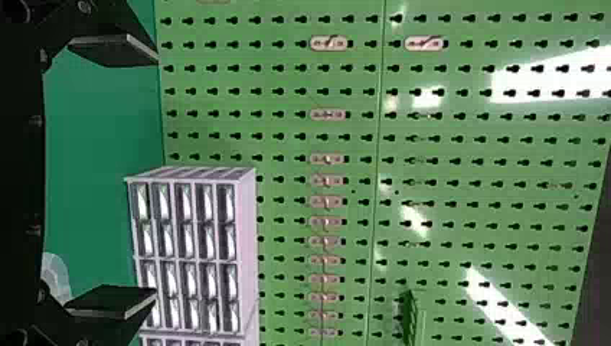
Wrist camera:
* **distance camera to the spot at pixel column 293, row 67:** 68.0 cm
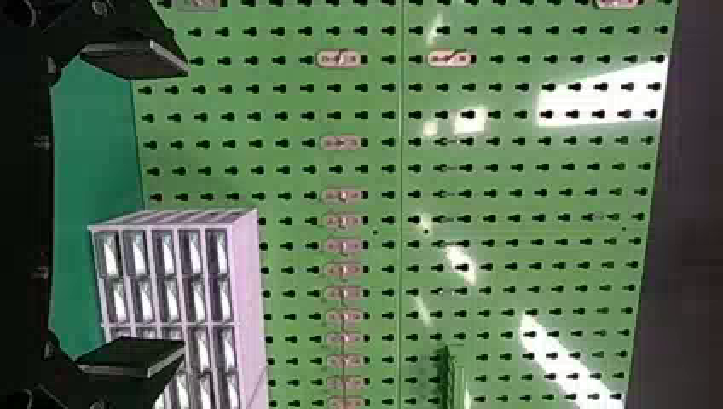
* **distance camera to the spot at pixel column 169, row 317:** 58.4 cm
